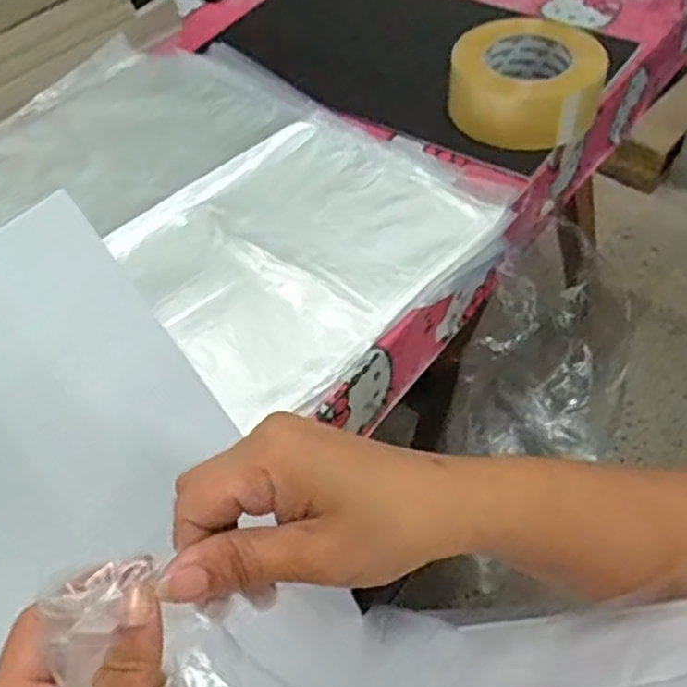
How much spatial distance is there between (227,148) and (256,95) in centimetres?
7.6

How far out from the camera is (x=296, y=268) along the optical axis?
558 mm

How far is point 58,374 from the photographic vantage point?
37.4 cm

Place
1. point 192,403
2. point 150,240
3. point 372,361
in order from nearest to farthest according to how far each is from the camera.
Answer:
point 192,403
point 372,361
point 150,240

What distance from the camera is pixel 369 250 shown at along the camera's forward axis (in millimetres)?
572

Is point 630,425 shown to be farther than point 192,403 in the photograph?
Yes

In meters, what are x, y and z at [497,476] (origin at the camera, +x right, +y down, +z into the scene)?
(0.059, 0.051, 0.278)

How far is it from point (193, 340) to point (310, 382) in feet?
0.293

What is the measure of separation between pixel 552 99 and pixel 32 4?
1.540ft

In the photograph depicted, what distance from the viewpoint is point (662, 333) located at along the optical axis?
1623mm

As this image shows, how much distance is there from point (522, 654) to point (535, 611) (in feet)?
0.094

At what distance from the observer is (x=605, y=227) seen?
1.742 metres

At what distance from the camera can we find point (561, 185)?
0.683 m

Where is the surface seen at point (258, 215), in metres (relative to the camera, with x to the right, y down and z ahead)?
(-0.068, -0.102, 0.603)

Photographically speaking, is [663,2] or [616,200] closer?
[663,2]

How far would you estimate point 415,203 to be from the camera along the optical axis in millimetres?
601

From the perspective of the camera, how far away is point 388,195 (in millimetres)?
612

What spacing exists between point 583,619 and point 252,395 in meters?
0.249

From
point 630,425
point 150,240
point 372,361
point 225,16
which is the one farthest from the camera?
point 630,425

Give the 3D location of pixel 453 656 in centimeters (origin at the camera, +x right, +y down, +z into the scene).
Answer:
(6.0, 17.2, 39.5)

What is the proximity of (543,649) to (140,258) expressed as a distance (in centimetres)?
39.6

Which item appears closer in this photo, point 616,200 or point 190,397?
point 190,397

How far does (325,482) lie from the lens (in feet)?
0.819
